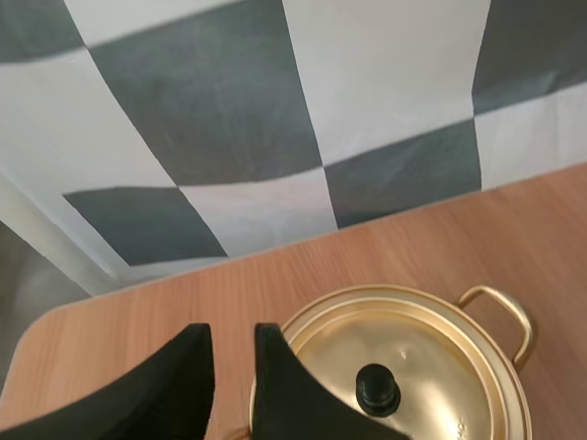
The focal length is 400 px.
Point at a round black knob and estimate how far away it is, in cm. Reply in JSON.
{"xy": [377, 389], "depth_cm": 23.0}
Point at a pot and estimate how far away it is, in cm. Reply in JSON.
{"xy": [454, 396], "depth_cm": 24.1}
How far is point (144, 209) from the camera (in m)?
0.468
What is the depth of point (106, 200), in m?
0.461
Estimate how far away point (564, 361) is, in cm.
29.9
